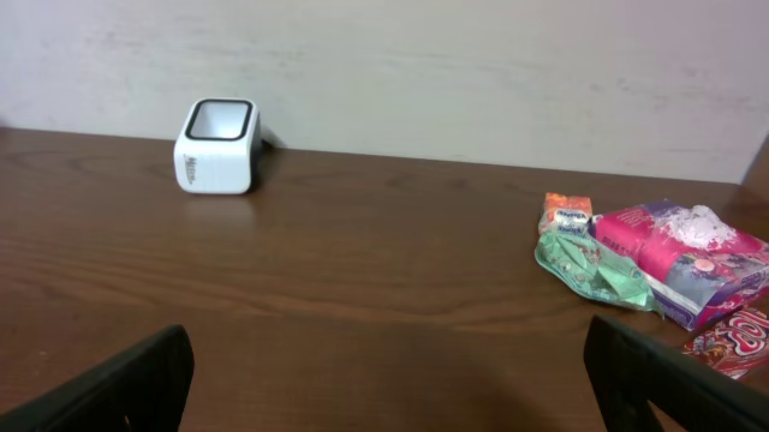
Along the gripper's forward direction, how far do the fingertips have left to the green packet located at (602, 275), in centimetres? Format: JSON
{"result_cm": 21}
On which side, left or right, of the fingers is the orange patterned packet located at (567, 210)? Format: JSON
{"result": "right"}
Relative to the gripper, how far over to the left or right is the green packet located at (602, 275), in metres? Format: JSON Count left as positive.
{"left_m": -0.19}
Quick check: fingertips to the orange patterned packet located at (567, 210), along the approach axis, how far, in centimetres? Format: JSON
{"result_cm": 33}
